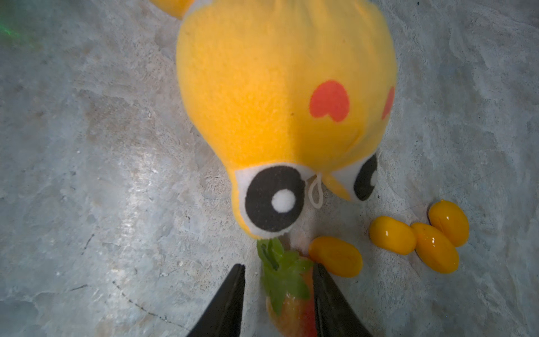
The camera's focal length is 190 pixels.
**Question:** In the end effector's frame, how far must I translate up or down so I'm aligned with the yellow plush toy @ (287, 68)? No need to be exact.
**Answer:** You'd move 0.09 m up.

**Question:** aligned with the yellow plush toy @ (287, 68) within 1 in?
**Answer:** No.

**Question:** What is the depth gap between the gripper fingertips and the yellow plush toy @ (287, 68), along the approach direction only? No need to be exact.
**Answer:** It's 0.01 m.

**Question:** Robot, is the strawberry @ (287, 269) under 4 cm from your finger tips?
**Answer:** Yes.

